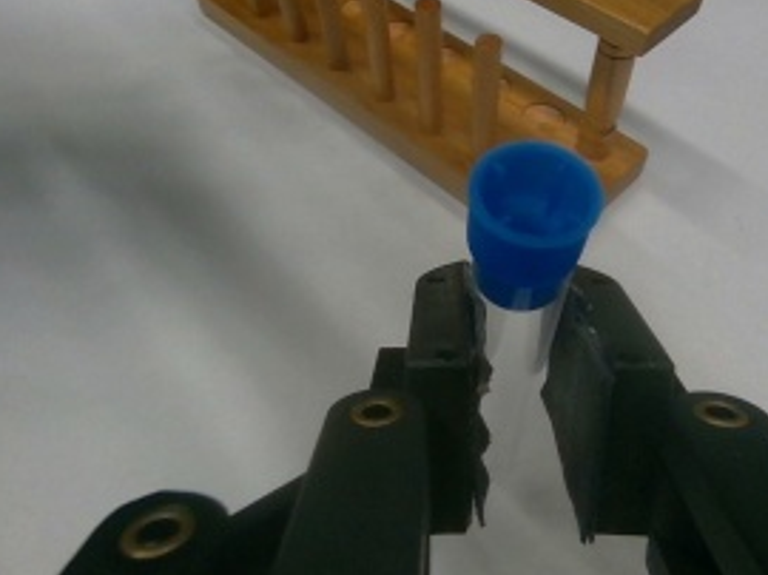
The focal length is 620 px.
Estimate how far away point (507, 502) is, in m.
0.190
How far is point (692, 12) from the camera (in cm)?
20.3
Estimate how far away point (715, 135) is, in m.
0.286
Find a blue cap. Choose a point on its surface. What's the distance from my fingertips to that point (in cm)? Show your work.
Where the fingertips would meet: pixel (500, 320), depth ≈ 11.2 cm
Blue cap: pixel (533, 223), depth ≈ 7.1 cm
Ahead = object depth − fingertip depth = 7.1 − 11.2 = -4.1 cm
Right of the fingertips ≈ 0.1 cm
Down from the fingertips ≈ -1.3 cm
Straight-line distance = √(ahead² + right² + down²) = √((-4.1)² + 0.1² + (-1.3)²) = 4.3 cm
